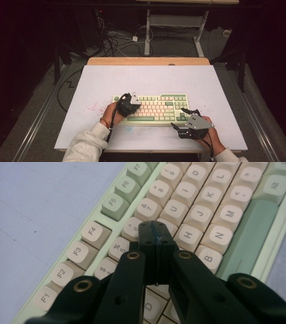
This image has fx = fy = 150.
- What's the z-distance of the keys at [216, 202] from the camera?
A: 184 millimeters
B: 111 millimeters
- B
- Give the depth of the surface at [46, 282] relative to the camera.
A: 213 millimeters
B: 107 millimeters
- B
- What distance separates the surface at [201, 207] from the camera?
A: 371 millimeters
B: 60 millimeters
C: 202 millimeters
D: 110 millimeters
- D
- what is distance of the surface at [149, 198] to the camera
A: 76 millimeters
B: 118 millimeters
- B
